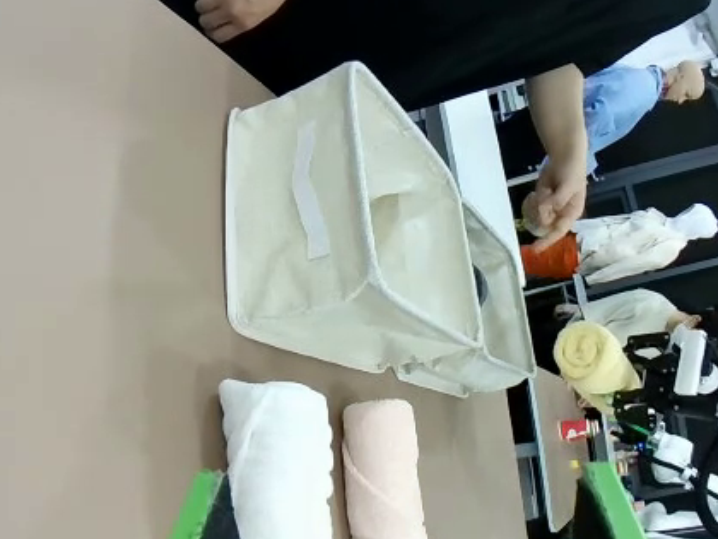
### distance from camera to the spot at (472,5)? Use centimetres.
63.8 centimetres

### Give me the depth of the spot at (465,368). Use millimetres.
763 millimetres

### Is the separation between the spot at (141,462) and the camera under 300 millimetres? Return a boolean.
false

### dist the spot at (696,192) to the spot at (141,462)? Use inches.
170.4 inches

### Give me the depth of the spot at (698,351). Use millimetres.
625 millimetres

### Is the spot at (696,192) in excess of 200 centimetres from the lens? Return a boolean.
true

